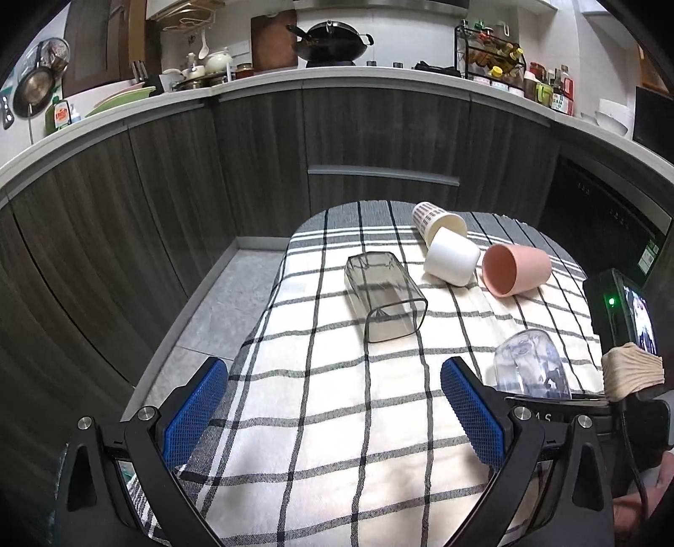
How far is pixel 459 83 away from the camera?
0.576 meters

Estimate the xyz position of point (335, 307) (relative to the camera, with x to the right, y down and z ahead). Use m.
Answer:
(0.002, 0.026, 0.302)

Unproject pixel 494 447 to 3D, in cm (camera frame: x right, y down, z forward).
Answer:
(5.0, 5.0, 5.7)

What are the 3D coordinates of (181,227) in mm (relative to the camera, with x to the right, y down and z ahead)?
(-527, -203, 771)

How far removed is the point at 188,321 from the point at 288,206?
0.616 m

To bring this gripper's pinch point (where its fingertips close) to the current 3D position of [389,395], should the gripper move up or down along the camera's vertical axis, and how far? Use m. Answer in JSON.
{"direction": "down", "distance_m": 0.065}

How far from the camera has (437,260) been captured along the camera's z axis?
0.306 m

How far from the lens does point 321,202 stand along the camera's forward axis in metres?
1.000

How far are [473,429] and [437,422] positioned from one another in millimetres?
145

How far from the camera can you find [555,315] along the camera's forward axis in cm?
27.4

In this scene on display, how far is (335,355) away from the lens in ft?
0.830

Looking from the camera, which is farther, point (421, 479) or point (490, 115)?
point (490, 115)

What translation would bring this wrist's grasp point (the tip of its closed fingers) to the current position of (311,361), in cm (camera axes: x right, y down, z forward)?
(-2.1, 4.0, 11.6)

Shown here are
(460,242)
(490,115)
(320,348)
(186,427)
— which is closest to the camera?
(186,427)

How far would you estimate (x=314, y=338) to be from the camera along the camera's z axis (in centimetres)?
26.9

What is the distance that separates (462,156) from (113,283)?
117.1 cm

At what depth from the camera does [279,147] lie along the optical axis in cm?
86.2

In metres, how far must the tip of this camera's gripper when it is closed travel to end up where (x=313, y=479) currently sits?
0.119

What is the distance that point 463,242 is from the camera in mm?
298

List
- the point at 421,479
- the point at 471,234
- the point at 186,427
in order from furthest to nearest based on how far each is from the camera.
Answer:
the point at 471,234 > the point at 421,479 > the point at 186,427

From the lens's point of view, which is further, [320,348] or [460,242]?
[460,242]

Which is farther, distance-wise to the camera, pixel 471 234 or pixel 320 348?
pixel 471 234

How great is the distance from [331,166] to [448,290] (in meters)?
0.745

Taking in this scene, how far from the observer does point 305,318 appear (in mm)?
290

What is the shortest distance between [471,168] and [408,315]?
2.644 feet

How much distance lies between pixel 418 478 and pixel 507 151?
102.1 cm

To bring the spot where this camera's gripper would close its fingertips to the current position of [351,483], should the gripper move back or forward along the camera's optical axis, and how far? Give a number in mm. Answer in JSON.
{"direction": "forward", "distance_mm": 26}
